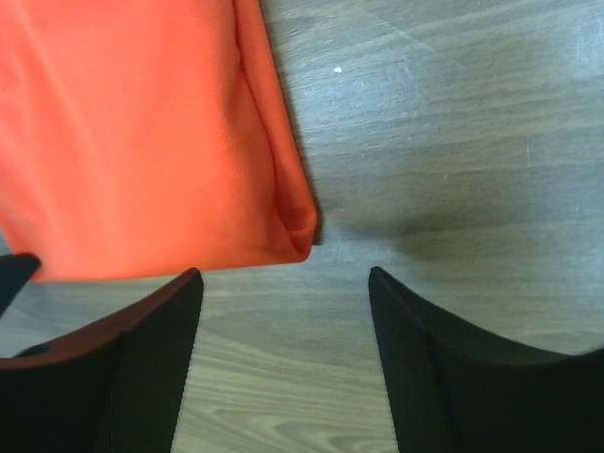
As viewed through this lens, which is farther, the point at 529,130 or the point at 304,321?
the point at 304,321

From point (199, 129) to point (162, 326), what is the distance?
0.086 metres

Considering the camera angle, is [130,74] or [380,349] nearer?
[380,349]

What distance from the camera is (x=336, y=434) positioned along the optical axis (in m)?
0.211

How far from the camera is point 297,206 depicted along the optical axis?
17.3 centimetres

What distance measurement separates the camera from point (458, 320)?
94 mm

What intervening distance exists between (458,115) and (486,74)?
1.6cm

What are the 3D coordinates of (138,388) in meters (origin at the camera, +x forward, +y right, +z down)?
(0.090, -0.038, 0.038)

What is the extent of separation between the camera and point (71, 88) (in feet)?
0.618

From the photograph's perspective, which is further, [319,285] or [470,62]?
[319,285]

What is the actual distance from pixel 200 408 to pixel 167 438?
0.163 m

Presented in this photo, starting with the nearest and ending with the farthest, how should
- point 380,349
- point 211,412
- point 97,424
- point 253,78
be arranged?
1. point 97,424
2. point 380,349
3. point 253,78
4. point 211,412

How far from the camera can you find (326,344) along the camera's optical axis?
196mm

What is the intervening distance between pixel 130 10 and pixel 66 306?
22.6 centimetres

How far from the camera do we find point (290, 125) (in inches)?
6.59

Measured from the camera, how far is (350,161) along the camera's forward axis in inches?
6.33

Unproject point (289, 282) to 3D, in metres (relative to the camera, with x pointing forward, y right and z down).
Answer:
(0.194, -0.006, 0.028)

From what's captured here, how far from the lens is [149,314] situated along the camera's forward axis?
0.099m

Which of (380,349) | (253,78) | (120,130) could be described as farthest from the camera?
(120,130)

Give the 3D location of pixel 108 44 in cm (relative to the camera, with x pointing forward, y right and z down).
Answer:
(17.1, -8.6, -8.1)

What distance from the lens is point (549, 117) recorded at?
127 mm

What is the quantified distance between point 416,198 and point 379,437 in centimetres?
12.8
